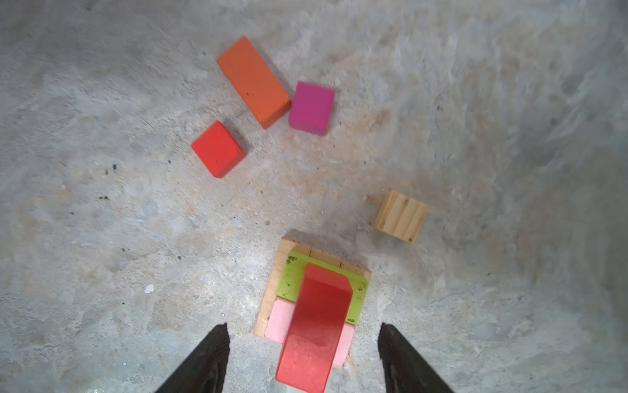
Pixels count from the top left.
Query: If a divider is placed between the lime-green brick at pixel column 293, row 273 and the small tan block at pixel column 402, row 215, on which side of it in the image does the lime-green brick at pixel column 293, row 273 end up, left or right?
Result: Left.
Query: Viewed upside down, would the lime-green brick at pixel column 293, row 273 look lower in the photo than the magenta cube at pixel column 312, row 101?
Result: No.
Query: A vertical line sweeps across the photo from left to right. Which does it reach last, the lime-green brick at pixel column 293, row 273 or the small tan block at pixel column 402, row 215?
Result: The small tan block.
